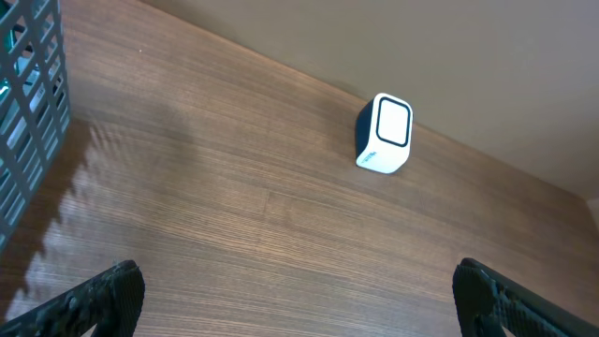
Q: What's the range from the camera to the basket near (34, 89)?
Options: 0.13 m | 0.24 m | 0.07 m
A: 0.24 m
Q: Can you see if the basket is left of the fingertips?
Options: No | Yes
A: Yes
